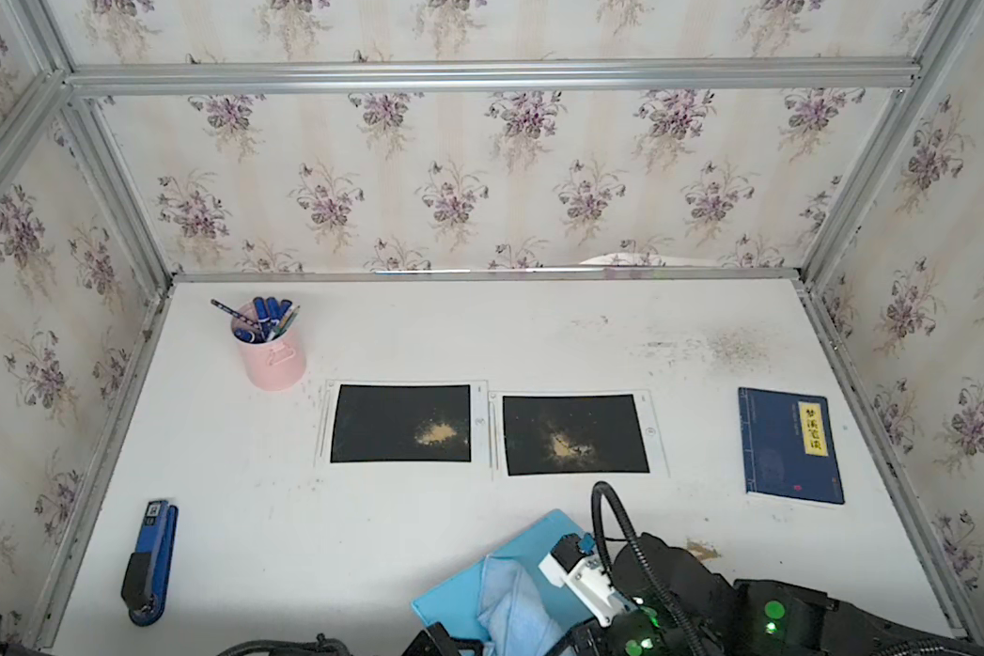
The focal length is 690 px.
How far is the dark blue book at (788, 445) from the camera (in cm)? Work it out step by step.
Real size ≈ 13.5 cm
Edges: (742, 445), (835, 445)
Size in the image = 835 - 742 = 93 px
Depth = focal length × real size / size in the image = 690 × 13.5 / 93 = 100.2 cm
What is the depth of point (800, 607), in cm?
55.8
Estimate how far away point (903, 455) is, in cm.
105.6
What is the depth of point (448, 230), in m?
1.22
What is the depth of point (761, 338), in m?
1.15
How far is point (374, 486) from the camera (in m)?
0.98
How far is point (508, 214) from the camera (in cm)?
119.9
